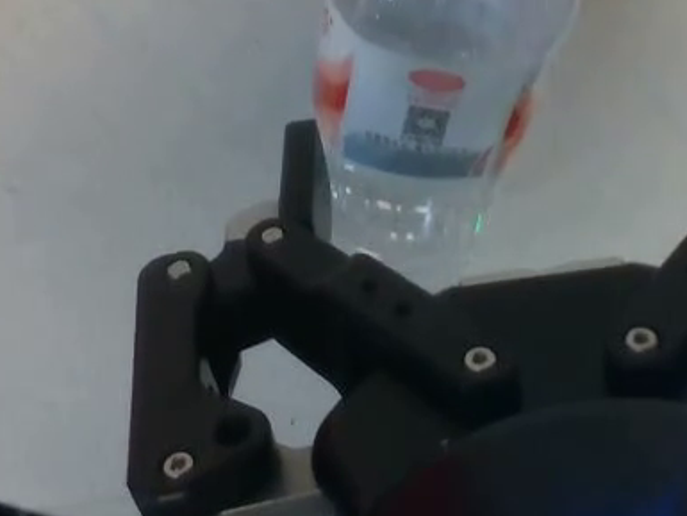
Can you estimate how far pixel x=248, y=195 is from pixel x=461, y=152 in centimeters? Digits only.
14.4
depth check: pixel x=248, y=195 vs pixel x=322, y=108, which is farther
pixel x=248, y=195
Of pixel x=407, y=74 and pixel x=191, y=159, is the latter farther from the camera? (Y/N)
Y
Tell me the distance from the viewpoint to pixel x=509, y=206. [centimeters] Digits only.
42.3
Give me the direct distance from pixel x=407, y=74 to pixel x=191, y=159. [centimeters] Digits only.
14.8
What's the z-distance of pixel x=461, y=152 from the camera in centimeters? Digits only.
28.7
please estimate depth for pixel x=252, y=395
[centimeters] Digits only.
57.5
How far is pixel x=322, y=108 located from pixel x=509, y=206 in centimeters? Digits only.
14.9
